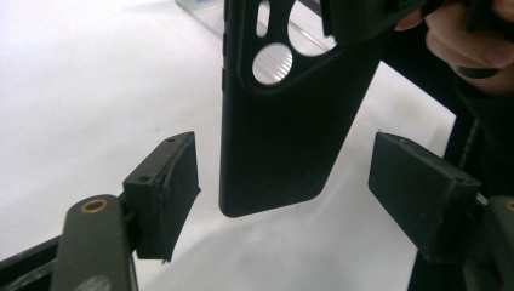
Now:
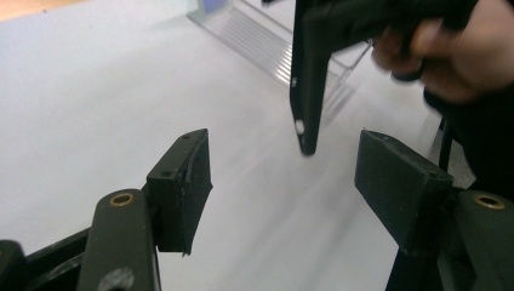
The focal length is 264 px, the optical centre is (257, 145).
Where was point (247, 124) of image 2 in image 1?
hidden
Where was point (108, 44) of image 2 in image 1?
[76, 20]
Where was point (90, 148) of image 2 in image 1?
[29, 139]
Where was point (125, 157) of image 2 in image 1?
[75, 153]
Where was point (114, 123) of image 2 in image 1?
[68, 110]
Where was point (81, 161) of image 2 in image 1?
[13, 156]
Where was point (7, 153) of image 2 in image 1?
out of view
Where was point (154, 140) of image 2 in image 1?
[117, 135]
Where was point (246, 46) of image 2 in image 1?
hidden
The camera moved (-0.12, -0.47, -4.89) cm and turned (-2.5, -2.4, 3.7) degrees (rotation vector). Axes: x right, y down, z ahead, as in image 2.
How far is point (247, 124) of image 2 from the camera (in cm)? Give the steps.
Same point in image 1: hidden, so can't triangulate
Estimated depth ~ 31.2 cm
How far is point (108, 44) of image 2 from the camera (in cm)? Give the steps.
Same point in image 1: (76, 20)
Lens distortion: small
Without the rotation = (76, 20) rotated by (2.5, 2.4, -3.7) degrees = (80, 21)
Disparity in x = 80 - 108 = -28 px
Pixels from centre = 80 - 257 = -177 px
Depth = (focal length * move right - pixels from centre * move ahead) / disparity = (264 * (-0.12) - (-177) * (-4.89)) / (-28) = (-31.68 - 865.53) / (-28) = -897.21 / (-28) = 32.0 cm
